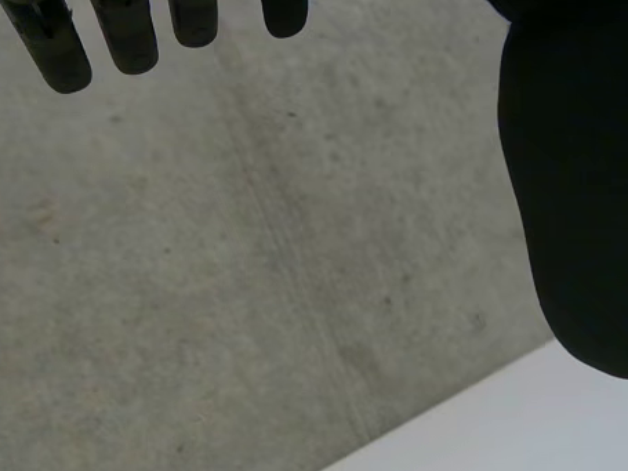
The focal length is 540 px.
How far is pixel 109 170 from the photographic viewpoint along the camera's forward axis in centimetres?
63.4

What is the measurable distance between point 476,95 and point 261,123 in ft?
1.07

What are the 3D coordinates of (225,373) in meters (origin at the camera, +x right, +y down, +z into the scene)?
(-0.105, 0.164, 0.639)

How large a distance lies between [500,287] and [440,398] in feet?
0.58

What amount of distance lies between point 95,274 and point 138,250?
0.178ft

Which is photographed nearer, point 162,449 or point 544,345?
point 162,449

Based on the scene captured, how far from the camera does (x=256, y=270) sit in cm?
66.7

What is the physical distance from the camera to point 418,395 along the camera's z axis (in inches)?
27.78

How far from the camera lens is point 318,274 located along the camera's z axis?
690mm

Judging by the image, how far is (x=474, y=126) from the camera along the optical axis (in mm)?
789

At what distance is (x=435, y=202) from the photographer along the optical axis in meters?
0.75

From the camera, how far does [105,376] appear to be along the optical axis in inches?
23.64

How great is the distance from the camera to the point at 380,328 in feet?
2.31

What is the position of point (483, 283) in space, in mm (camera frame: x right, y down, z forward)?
(236, 67, 757)

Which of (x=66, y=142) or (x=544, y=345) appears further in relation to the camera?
(x=544, y=345)

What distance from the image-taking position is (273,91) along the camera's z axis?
0.71 m

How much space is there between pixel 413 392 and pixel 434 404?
32mm

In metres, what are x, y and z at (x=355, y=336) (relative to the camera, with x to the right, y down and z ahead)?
(0.052, 0.129, 0.692)

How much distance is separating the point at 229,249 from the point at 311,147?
0.567ft

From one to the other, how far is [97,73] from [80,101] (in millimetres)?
41
